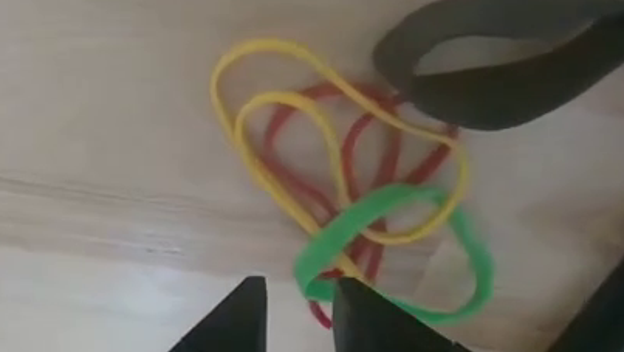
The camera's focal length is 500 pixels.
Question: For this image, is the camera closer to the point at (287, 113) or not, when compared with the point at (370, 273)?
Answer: Yep.

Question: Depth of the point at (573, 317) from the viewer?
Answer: 18.9 cm.

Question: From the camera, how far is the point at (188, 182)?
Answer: 12.9 cm.

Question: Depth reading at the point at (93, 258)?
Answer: 13.7 cm.

